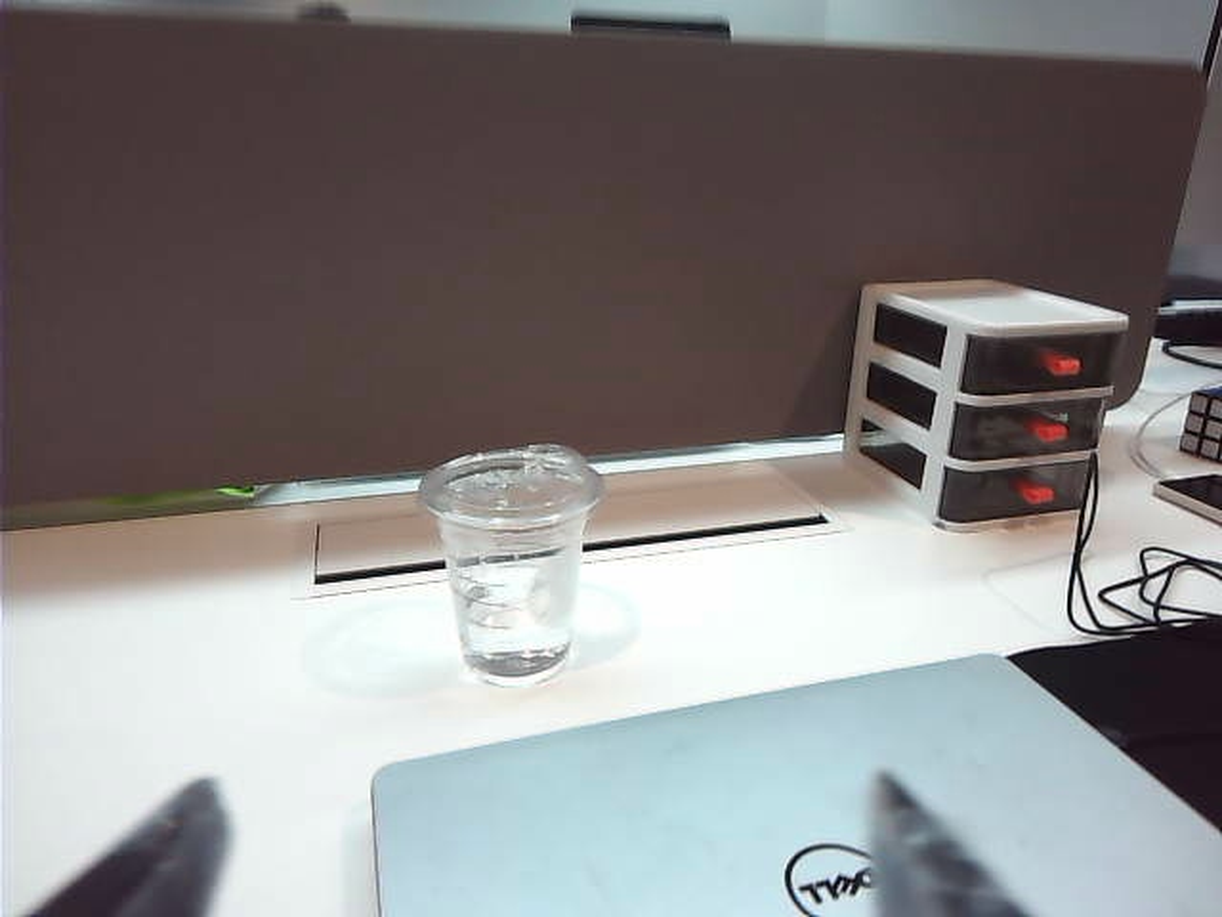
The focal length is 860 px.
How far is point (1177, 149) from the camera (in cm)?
76.3
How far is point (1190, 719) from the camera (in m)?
0.438
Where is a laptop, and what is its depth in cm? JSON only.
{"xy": [762, 803], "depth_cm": 35.7}
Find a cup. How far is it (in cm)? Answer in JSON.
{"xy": [510, 562], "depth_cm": 42.7}
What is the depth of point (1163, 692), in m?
0.460
